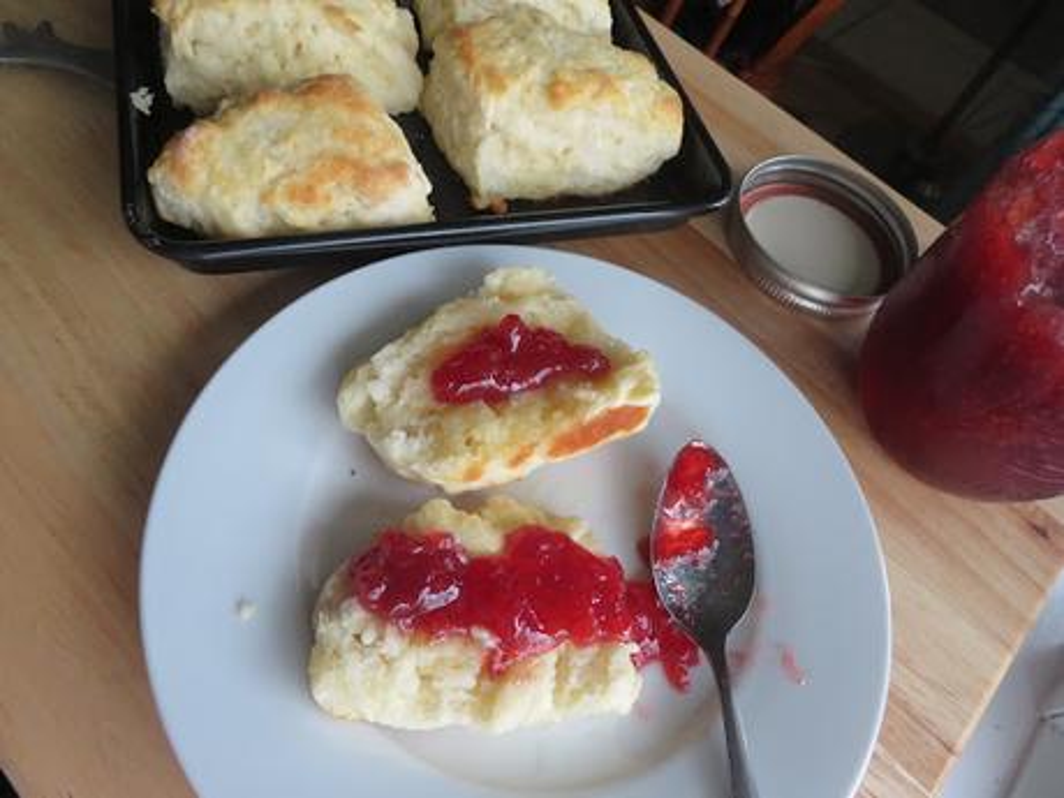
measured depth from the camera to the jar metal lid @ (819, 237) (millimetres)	567
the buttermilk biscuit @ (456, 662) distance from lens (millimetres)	431
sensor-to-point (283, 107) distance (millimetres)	508
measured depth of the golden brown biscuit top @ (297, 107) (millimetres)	507
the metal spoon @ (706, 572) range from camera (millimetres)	465
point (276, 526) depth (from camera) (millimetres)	455
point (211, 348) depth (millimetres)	504
